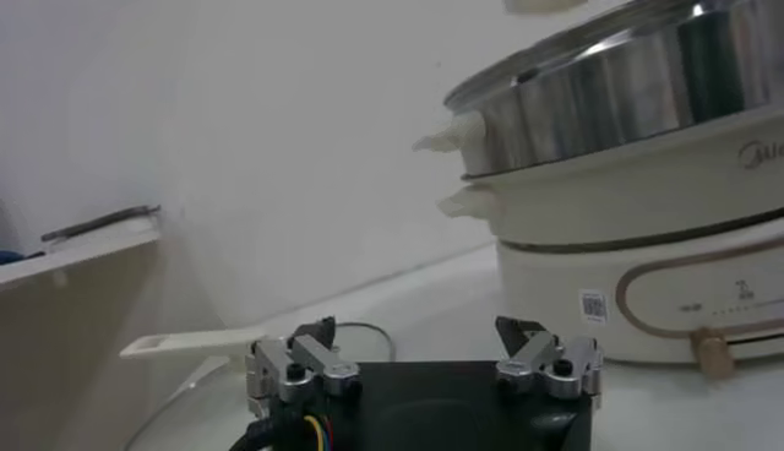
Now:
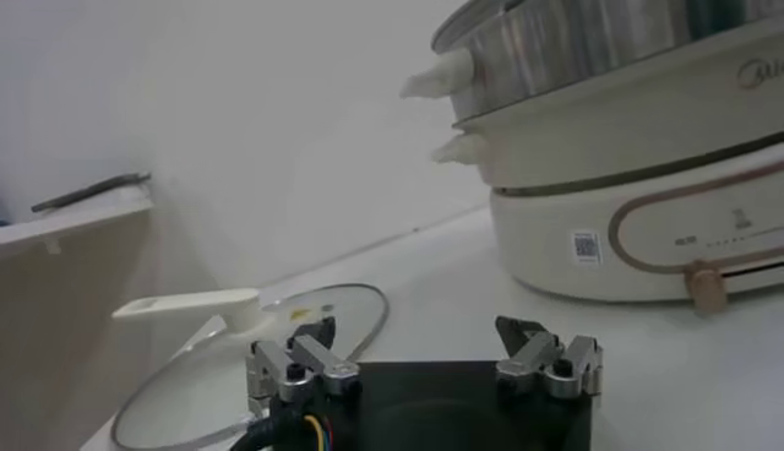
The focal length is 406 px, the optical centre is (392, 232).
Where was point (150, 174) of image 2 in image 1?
[159, 206]
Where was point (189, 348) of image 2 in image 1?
[192, 385]
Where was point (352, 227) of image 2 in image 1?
[356, 262]
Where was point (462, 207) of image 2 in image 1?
[465, 246]
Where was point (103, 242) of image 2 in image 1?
[108, 271]
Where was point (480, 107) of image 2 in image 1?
[491, 166]
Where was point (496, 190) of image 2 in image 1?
[505, 242]
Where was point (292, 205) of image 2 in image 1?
[297, 239]
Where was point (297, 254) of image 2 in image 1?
[300, 288]
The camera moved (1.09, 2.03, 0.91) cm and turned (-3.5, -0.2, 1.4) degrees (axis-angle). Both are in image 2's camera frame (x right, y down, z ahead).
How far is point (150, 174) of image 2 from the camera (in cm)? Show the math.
In image 1: (159, 206)
Lens distortion: small
With the camera's turn undone = (159, 206) rotated by (3.5, 0.2, -1.4) degrees = (159, 187)
Parallax in y = 187 - 174 = 13 px
Pixels from centre = 187 - 232 = -45 px
Depth = (focal length × move down - pixels from centre × move ahead) / parallax = (406 × 2.03 - (-45) × 0.91) / 13 = (824.18 - (-40.95)) / 13 = 865.13 / 13 = 66.5 cm
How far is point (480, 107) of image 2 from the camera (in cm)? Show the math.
In image 1: (491, 166)
Lens distortion: small
With the camera's turn undone = (491, 166) rotated by (3.5, 0.2, -1.4) degrees = (492, 138)
Parallax in y = 138 - 107 = 31 px
Pixels from centre = 138 - 232 = -94 px
Depth = (focal length × move down - pixels from centre × move ahead) / parallax = (406 × 2.03 - (-94) × 0.91) / 31 = (824.18 - (-85.54)) / 31 = 909.72 / 31 = 29.3 cm
